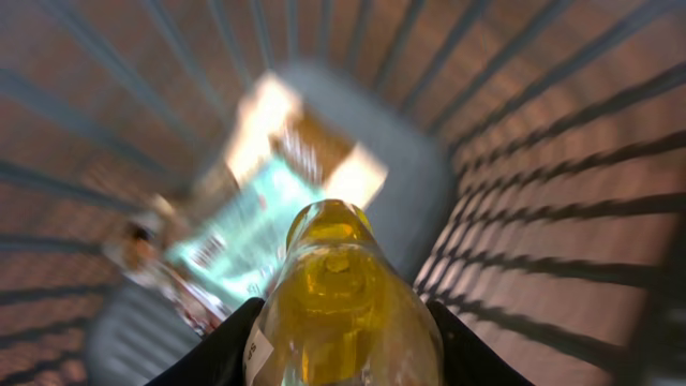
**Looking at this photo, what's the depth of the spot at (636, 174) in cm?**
The camera is 17.4 centimetres from the spot at (636, 174).

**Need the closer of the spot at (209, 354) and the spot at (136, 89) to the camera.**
Pretty sure it's the spot at (209, 354).

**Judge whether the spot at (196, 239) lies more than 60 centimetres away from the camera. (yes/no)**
No

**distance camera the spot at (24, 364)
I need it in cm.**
I'd estimate 24.1 centimetres.

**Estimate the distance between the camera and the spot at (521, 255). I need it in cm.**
Roughly 21.8 centimetres from the viewpoint.

